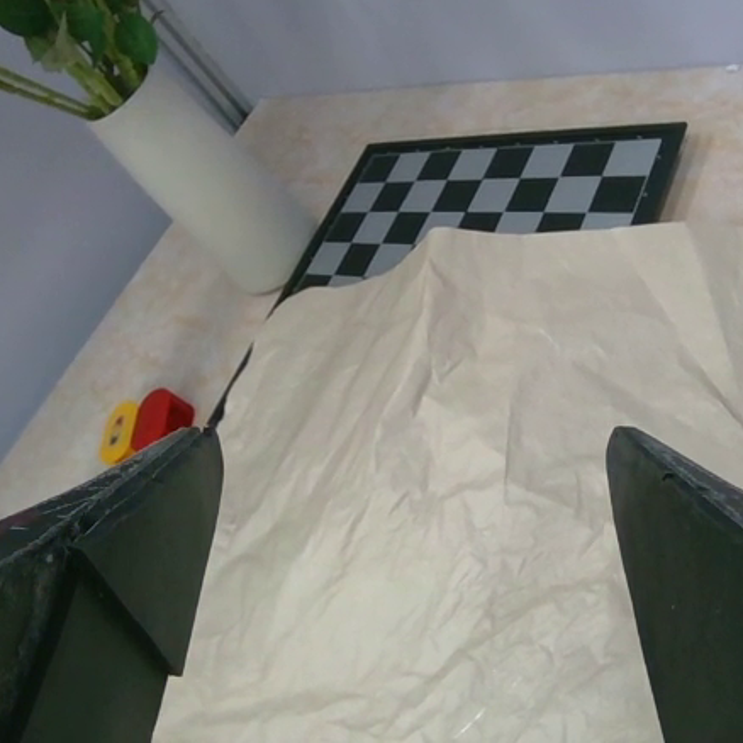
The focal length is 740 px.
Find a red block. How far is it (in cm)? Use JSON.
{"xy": [165, 413], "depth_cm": 63.1}
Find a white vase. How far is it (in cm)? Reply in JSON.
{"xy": [195, 170], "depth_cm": 59.8}
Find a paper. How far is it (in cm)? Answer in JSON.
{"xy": [414, 611], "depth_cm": 43.6}
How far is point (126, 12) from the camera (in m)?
0.52
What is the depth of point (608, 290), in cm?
48.1
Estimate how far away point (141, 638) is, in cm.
10.7
